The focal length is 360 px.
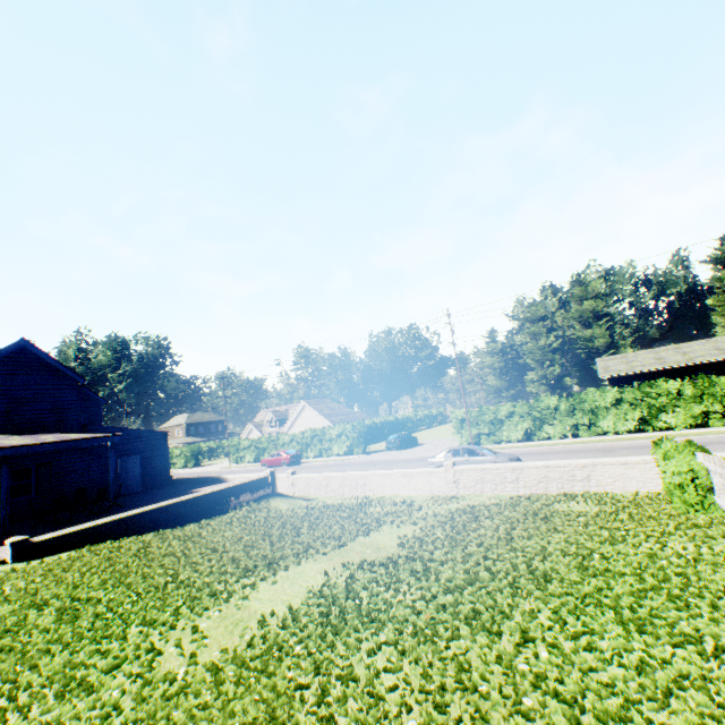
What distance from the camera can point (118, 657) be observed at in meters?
4.81

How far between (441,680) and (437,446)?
33.1 m

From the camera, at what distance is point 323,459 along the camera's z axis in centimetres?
3891

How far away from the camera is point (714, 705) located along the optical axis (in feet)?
10.6

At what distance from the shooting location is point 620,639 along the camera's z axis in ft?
13.7

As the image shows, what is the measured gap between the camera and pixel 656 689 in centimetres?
351

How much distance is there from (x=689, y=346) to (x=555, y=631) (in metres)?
46.2

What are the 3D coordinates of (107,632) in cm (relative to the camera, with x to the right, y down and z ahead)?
(-388, 411, 551)

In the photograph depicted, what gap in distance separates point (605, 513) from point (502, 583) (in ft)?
19.4

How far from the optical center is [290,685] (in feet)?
12.8

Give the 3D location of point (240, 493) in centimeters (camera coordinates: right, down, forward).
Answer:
(-585, 628, 1741)

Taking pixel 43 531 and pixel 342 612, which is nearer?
pixel 342 612

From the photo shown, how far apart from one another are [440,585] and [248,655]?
302 cm

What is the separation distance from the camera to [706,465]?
8.59 metres

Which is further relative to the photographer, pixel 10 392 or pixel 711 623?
pixel 10 392

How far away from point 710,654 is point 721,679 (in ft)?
1.07

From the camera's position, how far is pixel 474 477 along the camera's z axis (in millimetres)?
15719

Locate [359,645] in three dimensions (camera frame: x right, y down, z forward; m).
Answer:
(-0.04, 3.52, 4.52)

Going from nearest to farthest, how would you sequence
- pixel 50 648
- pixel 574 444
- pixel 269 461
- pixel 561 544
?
pixel 50 648, pixel 561 544, pixel 574 444, pixel 269 461

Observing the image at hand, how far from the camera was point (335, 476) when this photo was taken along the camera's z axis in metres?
19.8

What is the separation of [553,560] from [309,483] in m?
15.9

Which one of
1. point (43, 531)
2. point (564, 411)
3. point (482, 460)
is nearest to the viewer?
point (43, 531)
